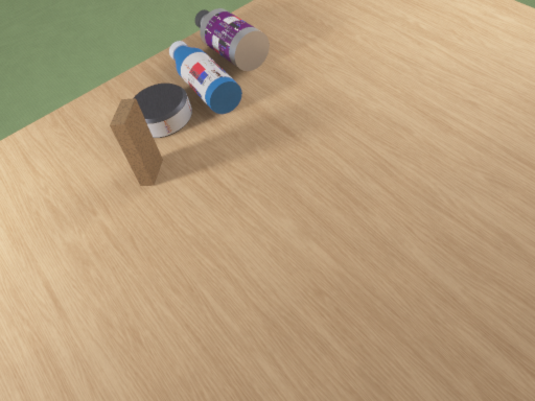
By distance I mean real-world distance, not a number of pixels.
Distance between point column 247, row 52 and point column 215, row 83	0.09 meters
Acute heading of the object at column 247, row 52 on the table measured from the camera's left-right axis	53°
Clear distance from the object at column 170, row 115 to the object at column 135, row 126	0.04 meters
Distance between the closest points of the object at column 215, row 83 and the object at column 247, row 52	0.02 meters
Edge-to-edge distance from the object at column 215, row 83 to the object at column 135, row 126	0.09 meters
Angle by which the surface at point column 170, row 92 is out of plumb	90°
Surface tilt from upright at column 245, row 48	0°
